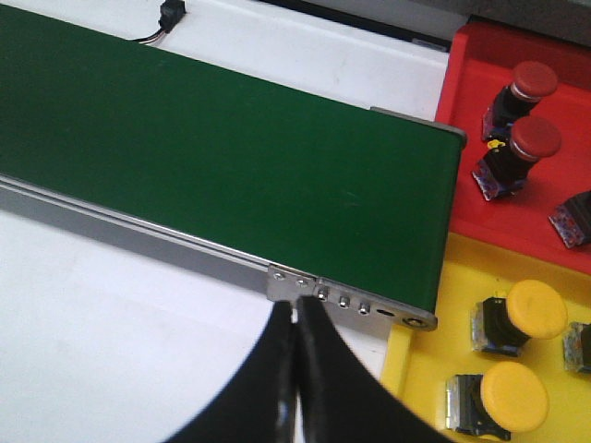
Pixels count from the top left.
Question: In this image, is the spot at (236, 410) over 30 mm away from the camera? True or false?
Answer: true

Question: Is it the case that the spot at (250, 63) lies farther from the camera than the spot at (78, 346)? True or false?
Answer: true

Question: what is distance of the spot at (456, 39) to the camera
(Unit: mm)
Answer: roughly 468 mm

Question: I'd like to know the distance between the spot at (78, 346) and the spot at (236, 410). (Unit: mm)
Answer: roughly 309 mm

Question: How far off is the spot at (80, 401) from whoever took this picture in mm?
Answer: roughly 315 mm

Question: Give me the direct distance from the spot at (250, 63) to the spot at (80, 401). (Unit: mm)
Answer: roughly 342 mm

Question: From the viewpoint of this shot, is the spot at (379, 134) under 200 mm away? True or false?
Answer: false

Question: distance the spot at (524, 419) and the spot at (456, 39)
(Unit: mm)
Answer: roughly 363 mm

